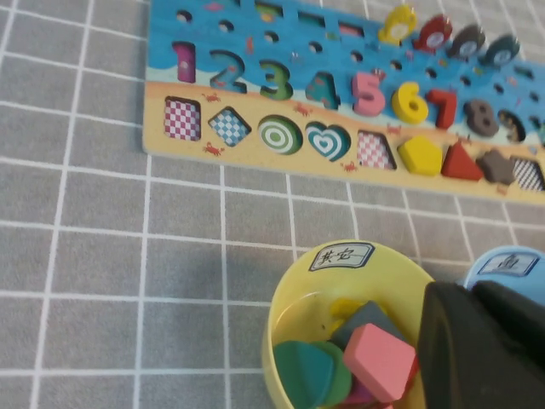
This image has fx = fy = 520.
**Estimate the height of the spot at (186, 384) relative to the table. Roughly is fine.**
~0 inches

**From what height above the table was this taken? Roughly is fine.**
~11 inches

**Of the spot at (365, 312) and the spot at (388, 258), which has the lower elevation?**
the spot at (365, 312)

